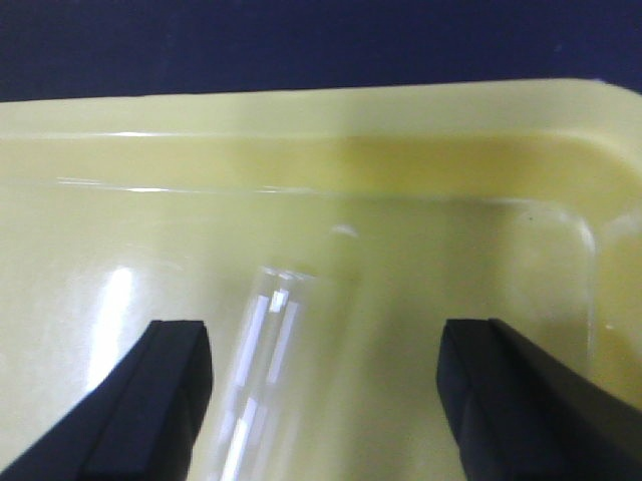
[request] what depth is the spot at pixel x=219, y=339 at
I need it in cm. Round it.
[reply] Along the camera's viewing axis, the spot at pixel x=219, y=339 is 18 centimetres out.
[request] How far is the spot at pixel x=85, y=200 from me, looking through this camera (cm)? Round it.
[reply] Looking through the camera, the spot at pixel x=85, y=200 is about 22 centimetres away.
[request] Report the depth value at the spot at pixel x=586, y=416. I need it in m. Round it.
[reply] The spot at pixel x=586, y=416 has a depth from the camera of 0.07 metres.
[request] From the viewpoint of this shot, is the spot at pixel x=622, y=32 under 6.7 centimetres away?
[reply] No
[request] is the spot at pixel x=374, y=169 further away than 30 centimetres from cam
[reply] No
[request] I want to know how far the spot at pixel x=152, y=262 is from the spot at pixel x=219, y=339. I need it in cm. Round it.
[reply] A straight line from the spot at pixel x=152, y=262 to the spot at pixel x=219, y=339 would be 4 centimetres long.
